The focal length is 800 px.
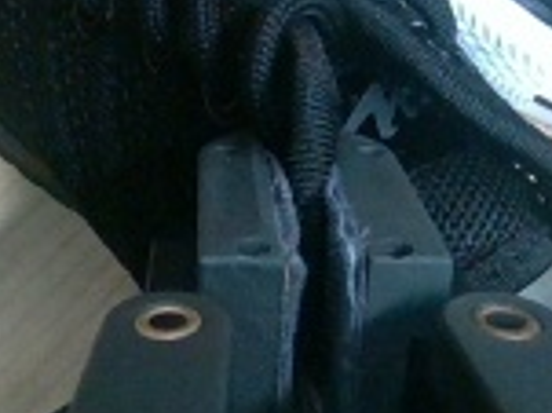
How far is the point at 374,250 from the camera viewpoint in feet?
0.262

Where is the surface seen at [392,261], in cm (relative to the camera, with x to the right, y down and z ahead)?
(1.1, 0.5, 7.9)

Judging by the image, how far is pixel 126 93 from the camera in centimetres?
11.6

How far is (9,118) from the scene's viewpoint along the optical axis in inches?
6.37

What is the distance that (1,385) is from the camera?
185 millimetres

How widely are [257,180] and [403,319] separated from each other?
24 mm

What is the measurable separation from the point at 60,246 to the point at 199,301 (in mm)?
127

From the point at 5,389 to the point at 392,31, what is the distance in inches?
5.21

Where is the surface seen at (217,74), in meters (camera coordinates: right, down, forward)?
(-0.008, -0.017, 0.099)

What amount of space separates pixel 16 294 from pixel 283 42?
121 millimetres

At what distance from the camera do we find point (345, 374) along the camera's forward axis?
0.273 ft

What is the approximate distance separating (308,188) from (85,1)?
44mm

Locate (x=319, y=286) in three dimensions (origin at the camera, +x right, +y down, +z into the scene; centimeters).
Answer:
(0.5, 0.9, 8.9)

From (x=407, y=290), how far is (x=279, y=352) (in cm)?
1.4

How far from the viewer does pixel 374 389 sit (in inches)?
3.27

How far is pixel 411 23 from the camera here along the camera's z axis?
104mm

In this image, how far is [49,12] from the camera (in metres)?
0.124

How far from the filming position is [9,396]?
18.5cm
